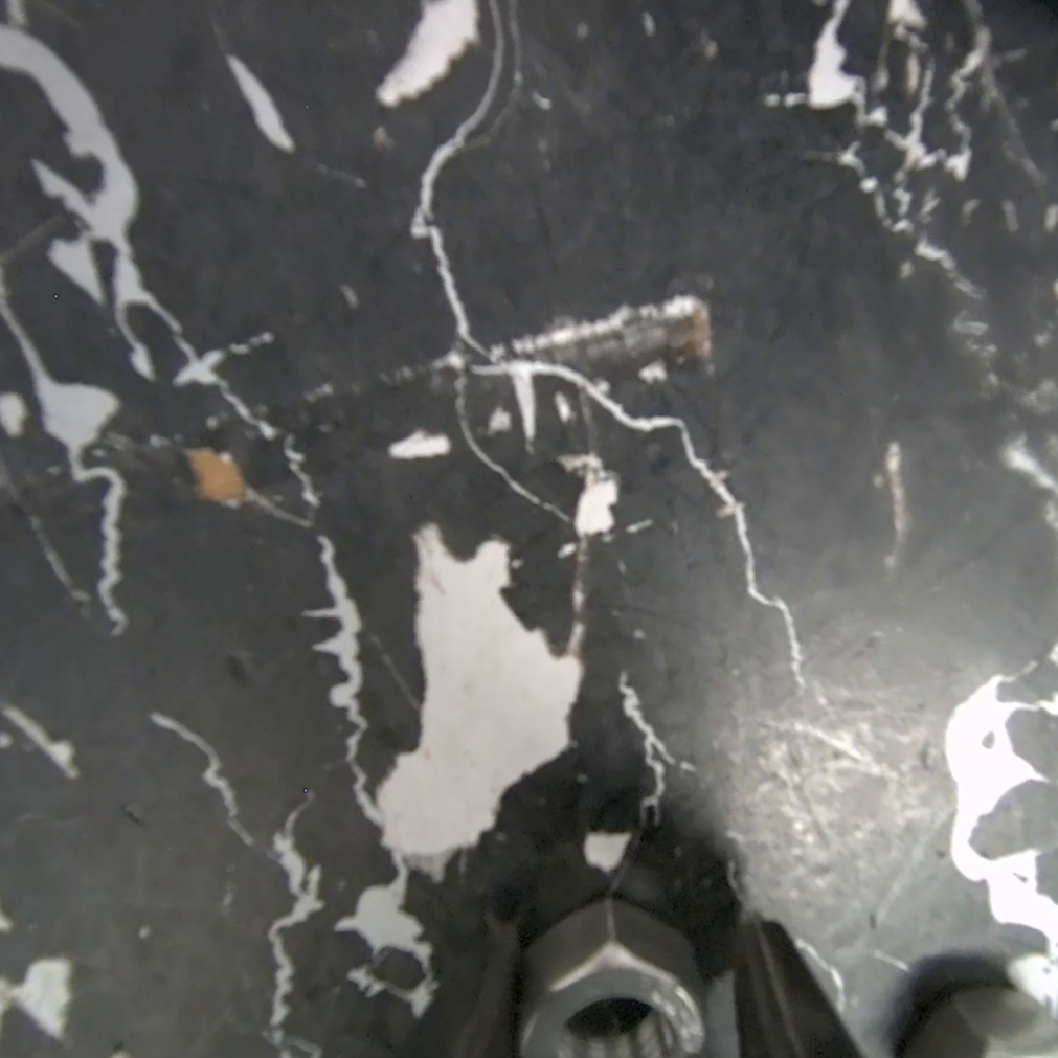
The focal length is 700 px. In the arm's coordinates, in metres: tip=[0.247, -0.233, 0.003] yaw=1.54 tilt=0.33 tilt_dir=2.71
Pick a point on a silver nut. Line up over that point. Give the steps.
Silver nut: at (610, 1028)
Where the gripper would land: (635, 958)
Gap right in the picture ≈ -0.004 m
Gap up in the picture ≈ -0.004 m
Picture right, in the arm's axes = (cos(yaw), sin(yaw)) = (cos(1.54), sin(1.54)) = (0.031, 1.000)
Picture up, in the arm's axes = (-sin(yaw), cos(yaw)) = (-1.000, 0.031)
Move = gap right * picture right + gap up * picture up = -0.004 * (0.031, 1.000) + (-0.004) * (-1.000, 0.031) = (0.004, -0.004) m
Goal = tip + move = (0.247, -0.233) + (0.004, -0.004) = (0.251, -0.237) m
Length of the move = sqrt(0.004^2 + (-0.004)^2) = 0.006 m
Already lined up (within 0.02 m)? 0.006 < 0.02, so yes
